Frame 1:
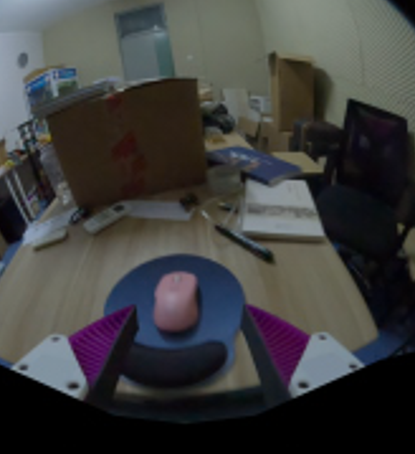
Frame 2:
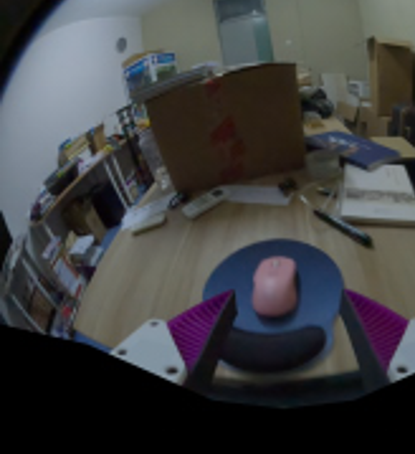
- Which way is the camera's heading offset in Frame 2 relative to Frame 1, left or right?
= left
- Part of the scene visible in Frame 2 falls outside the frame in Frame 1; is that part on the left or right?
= left
